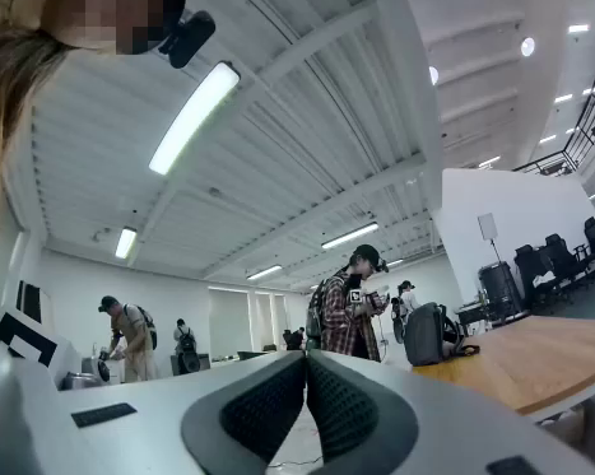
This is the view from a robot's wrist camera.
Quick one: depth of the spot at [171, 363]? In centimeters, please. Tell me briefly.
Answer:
The spot at [171, 363] has a depth from the camera of 371.9 cm.
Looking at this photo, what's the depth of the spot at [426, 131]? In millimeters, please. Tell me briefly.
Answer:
The depth of the spot at [426, 131] is 1845 mm.
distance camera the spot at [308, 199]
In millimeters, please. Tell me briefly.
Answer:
Seen from the camera, the spot at [308, 199] lies at a depth of 3187 mm.
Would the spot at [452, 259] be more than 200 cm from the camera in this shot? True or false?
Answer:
true
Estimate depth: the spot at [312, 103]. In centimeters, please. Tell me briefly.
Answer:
Relative to the camera, the spot at [312, 103] sits at a depth of 179.6 cm.
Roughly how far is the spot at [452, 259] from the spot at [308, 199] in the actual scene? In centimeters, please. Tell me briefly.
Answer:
Going straight from the spot at [452, 259] to the spot at [308, 199] covers 293.3 cm.
